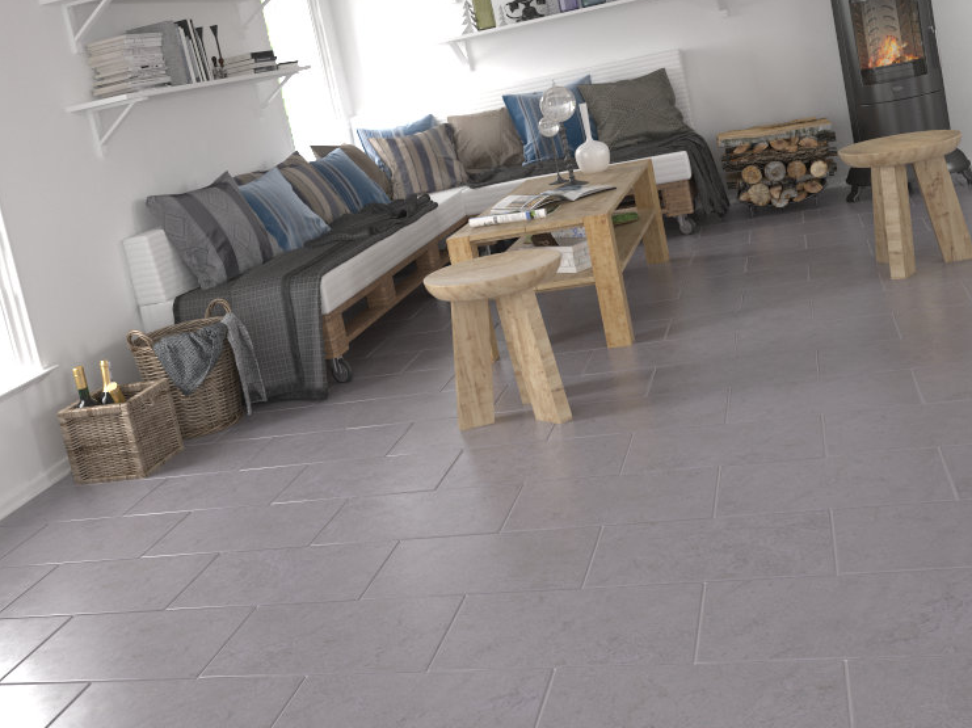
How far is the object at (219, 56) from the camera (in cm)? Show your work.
Edges: (213, 24), (222, 77)
Real span ~ 24.8 cm
Apparent span = sqrt((222 - 213)**2 + (77 - 24)**2) = 54 px
Focal length ~ 1160 px
Distance = focal length * real span / apparent span = 1160 * 24.8 / 54 = 532.7 cm
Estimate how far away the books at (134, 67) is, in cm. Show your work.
Edges: (95, 72), (164, 64)
Real span ~ 28.1 cm
Apparent span = sqrt((164 - 95)**2 + (72 - 64)**2) = 69 px
Distance = focal length * real span / apparent span = 1160 * 28.1 / 69 = 472.4 cm
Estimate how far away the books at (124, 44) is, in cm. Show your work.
Edges: (86, 47), (162, 38)
Real span ~ 30.7 cm
Apparent span = sqrt((162 - 86)**2 + (47 - 38)**2) = 77 px
Distance = focal length * real span / apparent span = 1160 * 30.7 / 77 = 462.5 cm
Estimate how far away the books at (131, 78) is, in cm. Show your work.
Edges: (93, 83), (166, 73)
Real span ~ 30.0 cm
Apparent span = sqrt((166 - 93)**2 + (83 - 73)**2) = 74 px
Distance = focal length * real span / apparent span = 1160 * 30.0 / 74 = 470.3 cm
